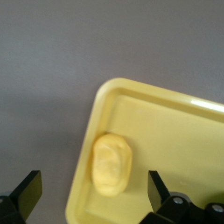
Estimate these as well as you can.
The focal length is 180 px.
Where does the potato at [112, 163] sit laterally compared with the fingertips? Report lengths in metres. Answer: right by 0.019 metres
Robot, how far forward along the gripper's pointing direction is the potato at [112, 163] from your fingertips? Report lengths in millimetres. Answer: 112 millimetres
